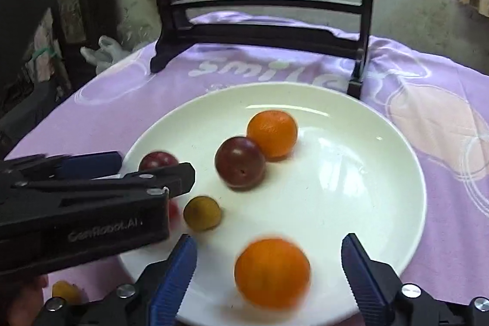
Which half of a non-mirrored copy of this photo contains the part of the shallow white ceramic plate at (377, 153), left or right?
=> Right
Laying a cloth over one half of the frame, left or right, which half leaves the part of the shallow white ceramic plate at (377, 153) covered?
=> Right
